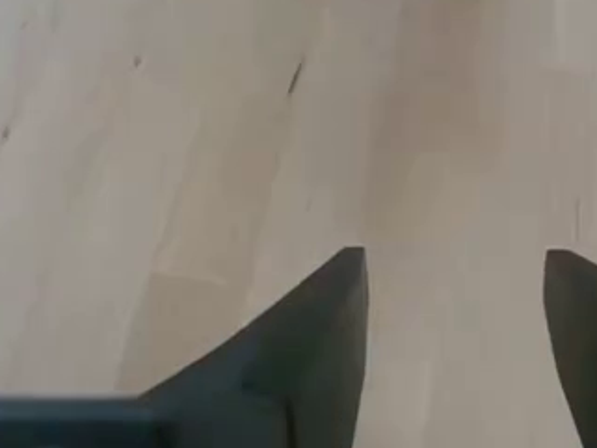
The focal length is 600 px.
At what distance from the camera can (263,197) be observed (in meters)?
0.312

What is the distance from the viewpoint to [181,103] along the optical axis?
333mm

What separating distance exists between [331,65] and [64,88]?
143 millimetres

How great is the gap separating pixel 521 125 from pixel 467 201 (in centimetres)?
5.8

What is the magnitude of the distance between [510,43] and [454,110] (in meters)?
0.060

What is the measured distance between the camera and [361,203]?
1.013ft

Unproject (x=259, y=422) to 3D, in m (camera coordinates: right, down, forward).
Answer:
(-0.004, 0.020, 0.065)

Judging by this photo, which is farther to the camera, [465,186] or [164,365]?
[465,186]

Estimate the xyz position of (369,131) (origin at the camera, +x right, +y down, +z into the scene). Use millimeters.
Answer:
(38, -50, 323)

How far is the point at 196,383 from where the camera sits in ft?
0.218

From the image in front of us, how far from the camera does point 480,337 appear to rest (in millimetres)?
282

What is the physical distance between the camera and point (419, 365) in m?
0.279

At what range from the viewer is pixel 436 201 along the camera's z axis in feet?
1.007

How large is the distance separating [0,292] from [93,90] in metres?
0.112

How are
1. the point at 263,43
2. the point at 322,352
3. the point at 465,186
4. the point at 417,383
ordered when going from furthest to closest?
1. the point at 263,43
2. the point at 465,186
3. the point at 417,383
4. the point at 322,352

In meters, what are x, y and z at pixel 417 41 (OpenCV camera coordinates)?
(0.069, -0.106, 0.342)

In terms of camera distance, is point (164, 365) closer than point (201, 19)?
Yes

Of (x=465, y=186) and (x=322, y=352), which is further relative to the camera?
(x=465, y=186)

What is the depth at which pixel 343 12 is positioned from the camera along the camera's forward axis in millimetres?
351

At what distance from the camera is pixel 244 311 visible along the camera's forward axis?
0.293 meters

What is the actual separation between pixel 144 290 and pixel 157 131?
85 mm

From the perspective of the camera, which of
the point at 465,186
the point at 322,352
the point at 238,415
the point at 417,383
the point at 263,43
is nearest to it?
the point at 238,415

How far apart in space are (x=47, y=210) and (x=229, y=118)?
9.9cm
